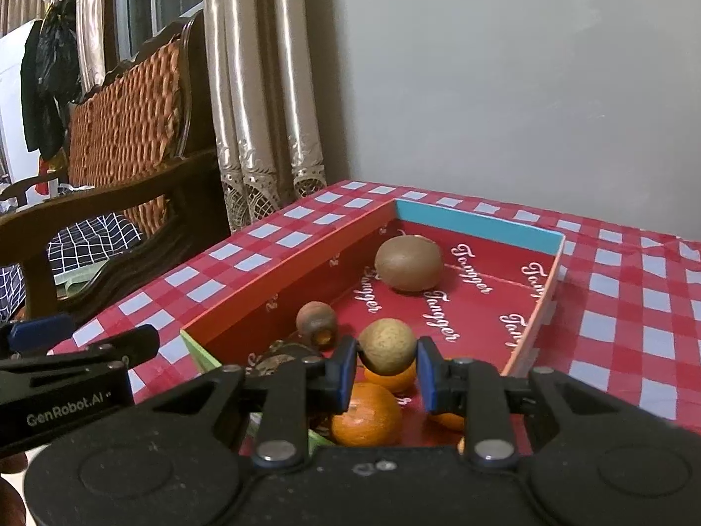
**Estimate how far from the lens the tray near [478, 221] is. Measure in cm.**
31.6 centimeters

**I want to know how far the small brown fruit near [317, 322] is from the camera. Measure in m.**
0.244 meters

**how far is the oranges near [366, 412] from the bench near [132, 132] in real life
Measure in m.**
1.001 meters

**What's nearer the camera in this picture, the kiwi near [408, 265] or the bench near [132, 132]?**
the kiwi

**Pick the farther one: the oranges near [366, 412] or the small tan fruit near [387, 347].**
the oranges

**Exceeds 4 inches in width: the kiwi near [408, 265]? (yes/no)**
no

